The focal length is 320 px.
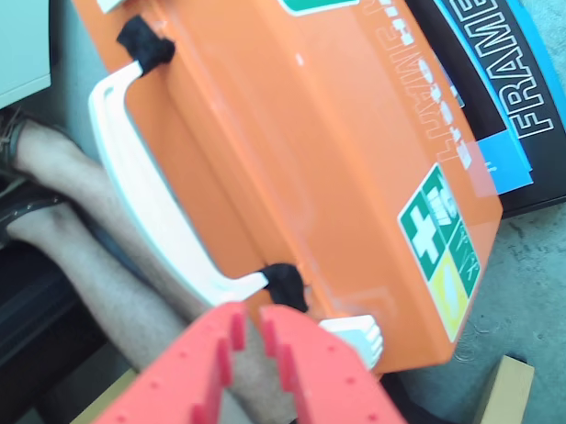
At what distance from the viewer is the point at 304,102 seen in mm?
160

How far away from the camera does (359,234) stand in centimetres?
16.9

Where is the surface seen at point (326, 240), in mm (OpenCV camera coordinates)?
(23, 16, 172)

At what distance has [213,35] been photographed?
0.534 feet

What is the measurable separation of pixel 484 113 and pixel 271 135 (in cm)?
22.5

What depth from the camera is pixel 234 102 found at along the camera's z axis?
0.544 ft

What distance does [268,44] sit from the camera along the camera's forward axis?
0.159 metres

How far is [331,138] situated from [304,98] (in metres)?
0.023

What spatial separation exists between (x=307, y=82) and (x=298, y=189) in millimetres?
51

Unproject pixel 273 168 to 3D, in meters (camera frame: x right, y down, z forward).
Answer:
(-0.005, -0.023, 0.170)

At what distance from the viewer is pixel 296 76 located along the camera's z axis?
158mm

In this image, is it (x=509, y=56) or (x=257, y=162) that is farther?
(x=509, y=56)

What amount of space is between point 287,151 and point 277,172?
0.45 inches

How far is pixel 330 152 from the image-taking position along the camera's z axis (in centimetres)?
16.3

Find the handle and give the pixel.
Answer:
[145, 204]

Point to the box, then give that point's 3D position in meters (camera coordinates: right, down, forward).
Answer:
(310, 148), at (0.013, -0.032, 0.164)

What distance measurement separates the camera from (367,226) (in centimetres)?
16.7
